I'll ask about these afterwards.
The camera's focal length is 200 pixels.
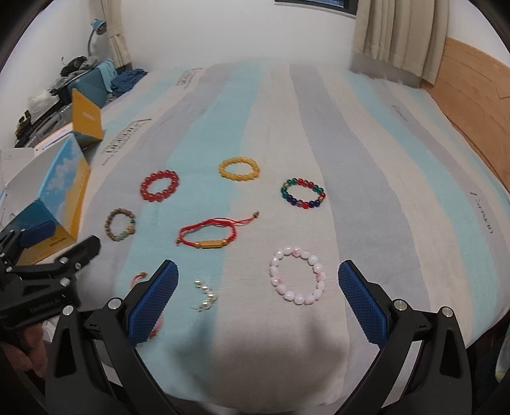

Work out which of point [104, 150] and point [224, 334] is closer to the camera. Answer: point [224, 334]
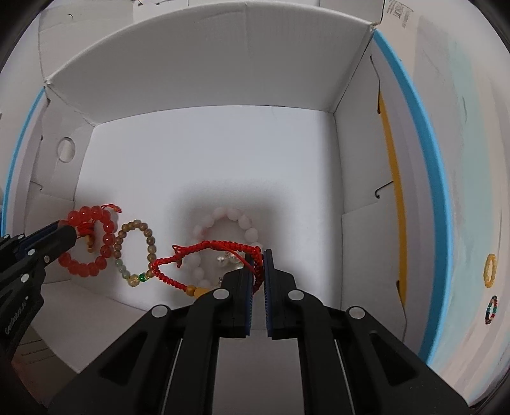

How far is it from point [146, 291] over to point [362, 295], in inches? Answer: 7.5 inches
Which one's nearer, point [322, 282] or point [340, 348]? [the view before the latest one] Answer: point [340, 348]
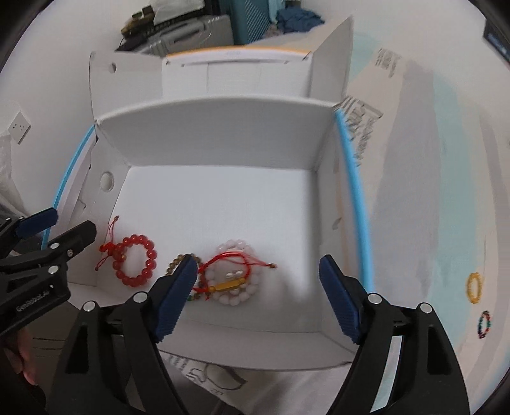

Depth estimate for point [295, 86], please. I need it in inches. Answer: 14.1 inches
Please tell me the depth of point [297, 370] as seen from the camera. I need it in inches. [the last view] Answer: 3.4 inches
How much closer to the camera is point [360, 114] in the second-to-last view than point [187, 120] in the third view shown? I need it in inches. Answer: 3.4 inches
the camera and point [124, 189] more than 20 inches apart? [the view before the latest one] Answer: no
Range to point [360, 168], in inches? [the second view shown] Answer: 5.4 inches
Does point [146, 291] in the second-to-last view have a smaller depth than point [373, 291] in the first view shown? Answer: no
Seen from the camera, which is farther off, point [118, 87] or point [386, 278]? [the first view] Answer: point [118, 87]
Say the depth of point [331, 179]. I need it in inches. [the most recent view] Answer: 7.8 inches
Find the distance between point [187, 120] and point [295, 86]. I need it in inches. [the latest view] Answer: 10.4 inches
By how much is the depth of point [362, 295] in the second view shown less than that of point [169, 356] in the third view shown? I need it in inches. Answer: 2.7 inches
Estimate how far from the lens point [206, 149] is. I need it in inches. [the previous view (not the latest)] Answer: 7.1 inches
